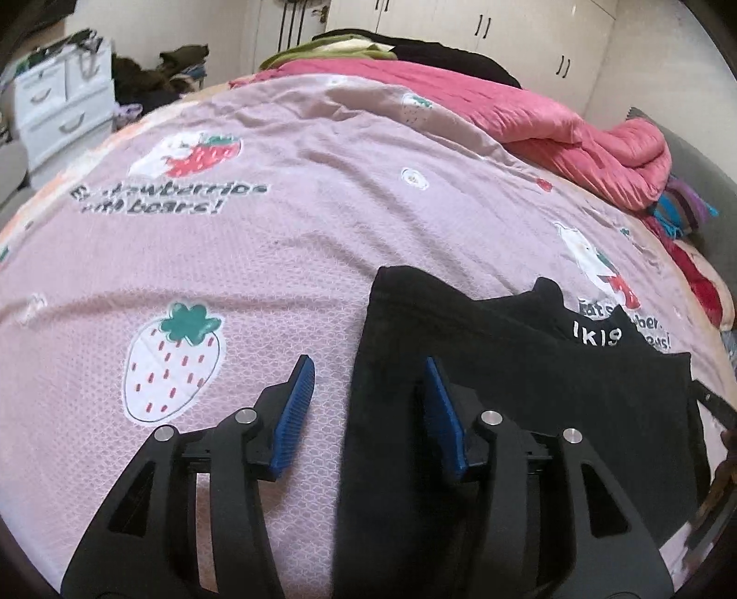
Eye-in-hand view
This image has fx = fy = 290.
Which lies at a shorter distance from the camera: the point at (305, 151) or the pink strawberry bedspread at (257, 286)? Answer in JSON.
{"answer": "pink strawberry bedspread at (257, 286)"}
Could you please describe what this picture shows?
A gripper with blue-tipped fingers is held over a bed with a pink strawberry-print cover, where a black piece of fabric lies in front and a pink quilt is bunched up behind, with white cabinets in the background.
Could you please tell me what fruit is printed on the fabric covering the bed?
The fabric has strawberries printed on it.
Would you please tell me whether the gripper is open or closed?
The gripper is open, with a gap between its blue-tipped fingers.
